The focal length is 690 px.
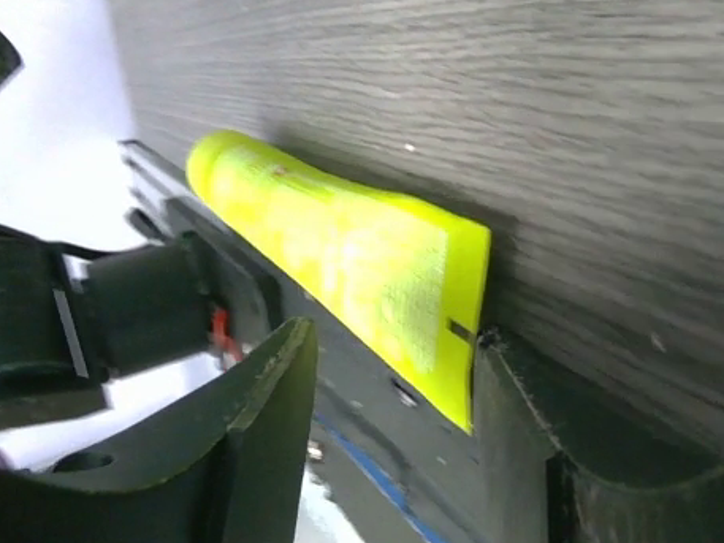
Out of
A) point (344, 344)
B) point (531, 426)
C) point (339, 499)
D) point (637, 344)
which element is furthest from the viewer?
point (339, 499)

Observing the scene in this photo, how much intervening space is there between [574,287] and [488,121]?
0.036 m

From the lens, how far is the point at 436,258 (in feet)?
0.454

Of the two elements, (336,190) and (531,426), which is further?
(336,190)

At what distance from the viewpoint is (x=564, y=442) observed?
8.1 centimetres

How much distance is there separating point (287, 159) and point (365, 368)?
0.072 meters

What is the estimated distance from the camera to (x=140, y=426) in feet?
0.305

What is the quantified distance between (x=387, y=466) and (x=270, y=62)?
14.2 cm

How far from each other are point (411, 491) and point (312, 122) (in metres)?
0.119

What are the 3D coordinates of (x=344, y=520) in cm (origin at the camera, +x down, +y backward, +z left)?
(10.2, -28.6, 0.7)

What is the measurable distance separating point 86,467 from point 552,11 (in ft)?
0.300

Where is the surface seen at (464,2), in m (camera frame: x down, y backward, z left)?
(-0.051, -0.126, -0.019)

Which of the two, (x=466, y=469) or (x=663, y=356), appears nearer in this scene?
(x=663, y=356)

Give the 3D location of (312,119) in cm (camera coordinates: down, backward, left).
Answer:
(-4.7, -21.1, 1.5)

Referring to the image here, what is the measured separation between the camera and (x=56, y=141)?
0.610 meters

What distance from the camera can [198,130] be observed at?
0.359m

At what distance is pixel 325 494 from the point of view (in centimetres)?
29.5

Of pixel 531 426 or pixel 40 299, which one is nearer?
pixel 531 426

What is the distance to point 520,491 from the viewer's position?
8.5 centimetres

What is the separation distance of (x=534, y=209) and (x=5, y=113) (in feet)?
1.902

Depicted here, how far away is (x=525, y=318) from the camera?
13.7 centimetres

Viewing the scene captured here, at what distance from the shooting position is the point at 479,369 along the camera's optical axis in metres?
0.127

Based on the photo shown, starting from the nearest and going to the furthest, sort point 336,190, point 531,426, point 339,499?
point 531,426, point 336,190, point 339,499
